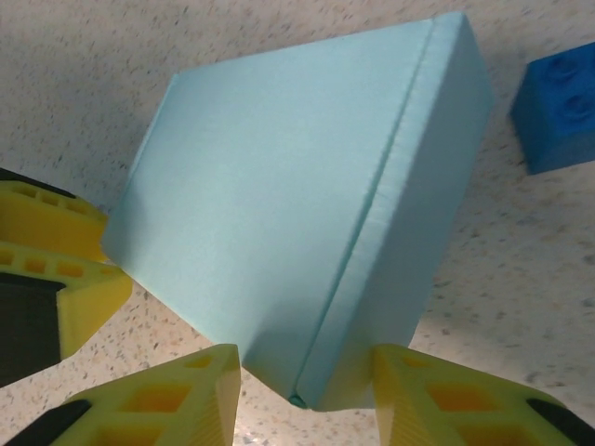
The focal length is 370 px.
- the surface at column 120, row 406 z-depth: 0.064 m
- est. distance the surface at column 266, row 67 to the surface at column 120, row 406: 0.113 m
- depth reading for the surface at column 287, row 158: 0.110 m
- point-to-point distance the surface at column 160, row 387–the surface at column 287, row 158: 0.069 m
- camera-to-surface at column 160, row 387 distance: 0.072 m
